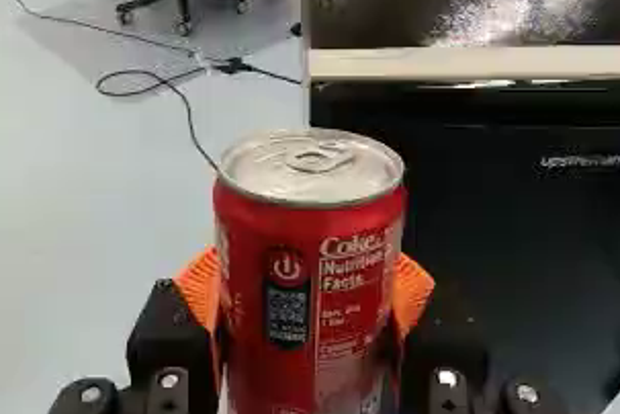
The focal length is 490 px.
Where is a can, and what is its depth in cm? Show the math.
Location: (312, 296)
Endpoints: (219, 298), (393, 298)
Size in the image = 393 - 219 = 174 px
Real size ≈ 5.4 cm
Depth = focal length × real size / size in the image = 490 × 5.4 / 174 = 15.2 cm
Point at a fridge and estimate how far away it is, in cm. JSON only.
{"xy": [553, 224], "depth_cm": 48.1}
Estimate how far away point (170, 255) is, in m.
1.265
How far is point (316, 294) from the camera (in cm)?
14.2
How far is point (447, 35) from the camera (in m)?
0.484
